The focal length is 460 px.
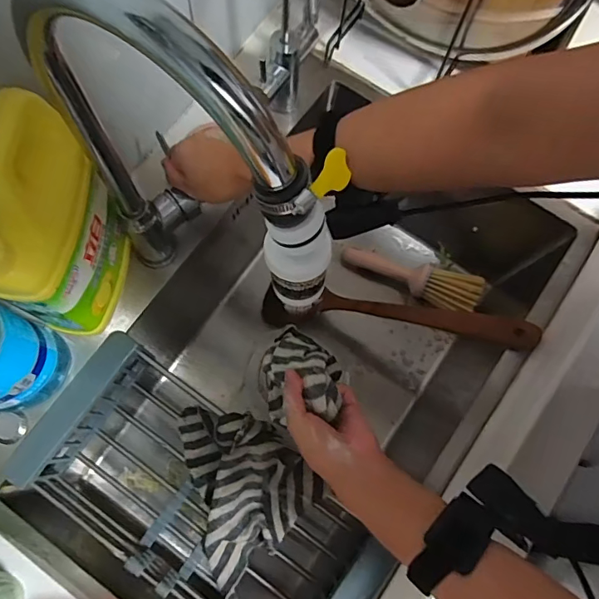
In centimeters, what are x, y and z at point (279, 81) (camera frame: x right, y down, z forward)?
(-2.6, -24.4, 55.5)

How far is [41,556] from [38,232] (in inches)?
12.92

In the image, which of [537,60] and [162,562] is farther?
[162,562]

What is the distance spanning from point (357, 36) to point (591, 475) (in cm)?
58.4

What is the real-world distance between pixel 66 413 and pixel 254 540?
261 mm

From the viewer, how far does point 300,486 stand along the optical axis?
501 mm

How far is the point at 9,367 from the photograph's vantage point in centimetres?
38.7

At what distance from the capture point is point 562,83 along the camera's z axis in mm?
292

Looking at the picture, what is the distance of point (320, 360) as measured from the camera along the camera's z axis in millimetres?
455

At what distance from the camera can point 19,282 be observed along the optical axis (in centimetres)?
33.3

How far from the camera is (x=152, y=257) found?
0.524 m

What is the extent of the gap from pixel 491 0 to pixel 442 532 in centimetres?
54.6

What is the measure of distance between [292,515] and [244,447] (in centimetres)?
10.8

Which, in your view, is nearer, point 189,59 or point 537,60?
point 189,59

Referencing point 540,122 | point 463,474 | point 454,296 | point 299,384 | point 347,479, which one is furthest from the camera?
point 454,296

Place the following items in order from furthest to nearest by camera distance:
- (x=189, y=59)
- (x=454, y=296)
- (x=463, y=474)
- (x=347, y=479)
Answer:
(x=454, y=296)
(x=463, y=474)
(x=347, y=479)
(x=189, y=59)

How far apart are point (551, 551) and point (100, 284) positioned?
442mm

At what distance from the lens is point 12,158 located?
1.081ft

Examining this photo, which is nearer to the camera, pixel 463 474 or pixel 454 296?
pixel 463 474

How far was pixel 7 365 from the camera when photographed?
0.384 m

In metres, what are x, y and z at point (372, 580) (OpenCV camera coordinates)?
(0.074, 0.291, 0.458)

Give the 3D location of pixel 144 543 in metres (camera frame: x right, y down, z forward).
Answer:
(-0.181, 0.287, 0.506)

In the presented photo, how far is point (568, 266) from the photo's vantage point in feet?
1.862
